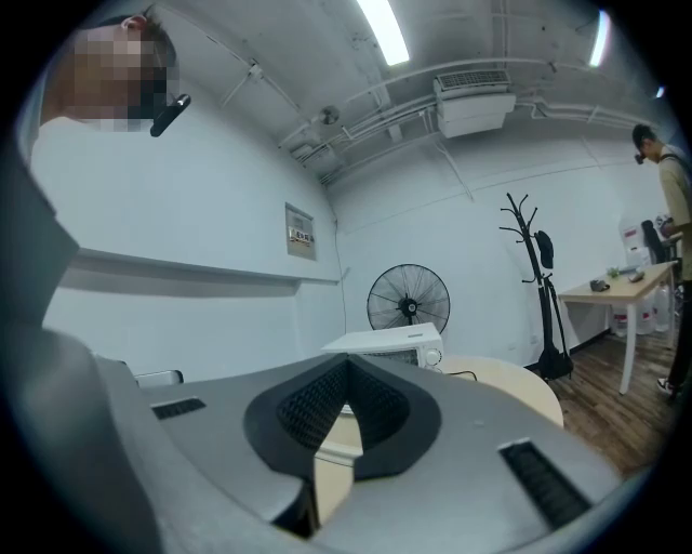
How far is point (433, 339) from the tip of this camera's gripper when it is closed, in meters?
0.466

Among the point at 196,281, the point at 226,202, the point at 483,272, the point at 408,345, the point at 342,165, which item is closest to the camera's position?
the point at 408,345

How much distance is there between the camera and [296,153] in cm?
180.7

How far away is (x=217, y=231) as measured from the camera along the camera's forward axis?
2.873ft

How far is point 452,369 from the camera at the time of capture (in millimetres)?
661

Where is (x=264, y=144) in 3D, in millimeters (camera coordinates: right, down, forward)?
(-888, -1385, 1389)

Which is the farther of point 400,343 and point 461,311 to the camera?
point 461,311

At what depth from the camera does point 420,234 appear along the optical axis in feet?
5.899

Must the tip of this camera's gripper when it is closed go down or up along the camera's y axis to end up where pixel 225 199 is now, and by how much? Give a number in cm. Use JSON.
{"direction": "up", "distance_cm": 56.9}

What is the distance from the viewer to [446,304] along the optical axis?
126.8cm

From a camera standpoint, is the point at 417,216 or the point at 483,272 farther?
the point at 417,216

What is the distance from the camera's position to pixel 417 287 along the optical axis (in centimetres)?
141.9

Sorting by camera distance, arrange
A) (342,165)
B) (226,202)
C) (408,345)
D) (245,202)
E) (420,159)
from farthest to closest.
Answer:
(342,165) → (420,159) → (245,202) → (226,202) → (408,345)

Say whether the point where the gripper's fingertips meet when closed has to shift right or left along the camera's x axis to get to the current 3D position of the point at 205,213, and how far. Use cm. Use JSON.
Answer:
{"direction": "left", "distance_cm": 88.3}

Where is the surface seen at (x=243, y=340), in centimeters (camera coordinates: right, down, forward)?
(-74.6, 49.9, 102.2)

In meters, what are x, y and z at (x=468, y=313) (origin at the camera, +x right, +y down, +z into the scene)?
(1.287, 0.434, 1.446)

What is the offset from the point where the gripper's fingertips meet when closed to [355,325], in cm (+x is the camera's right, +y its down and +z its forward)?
(12.2, 62.5, 190.3)

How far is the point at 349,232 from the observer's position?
225.0 centimetres

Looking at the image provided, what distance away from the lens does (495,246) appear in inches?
54.00

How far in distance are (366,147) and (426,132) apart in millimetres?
911

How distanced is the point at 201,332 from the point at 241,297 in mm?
390

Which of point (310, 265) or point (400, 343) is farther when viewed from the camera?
point (310, 265)

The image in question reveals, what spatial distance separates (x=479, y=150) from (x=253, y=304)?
120.43 inches

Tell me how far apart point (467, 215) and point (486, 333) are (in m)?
1.303

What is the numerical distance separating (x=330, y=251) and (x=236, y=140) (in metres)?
1.600

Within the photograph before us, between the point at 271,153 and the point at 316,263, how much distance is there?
1361 mm

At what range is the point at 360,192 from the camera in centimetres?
222.0
